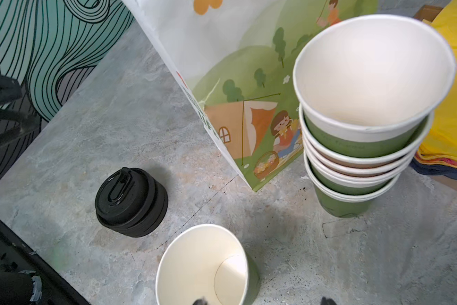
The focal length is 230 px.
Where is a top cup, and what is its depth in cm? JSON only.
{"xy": [374, 72], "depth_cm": 17.1}
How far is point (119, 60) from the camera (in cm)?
56.1
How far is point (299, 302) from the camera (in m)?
0.28
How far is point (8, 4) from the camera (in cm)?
45.0
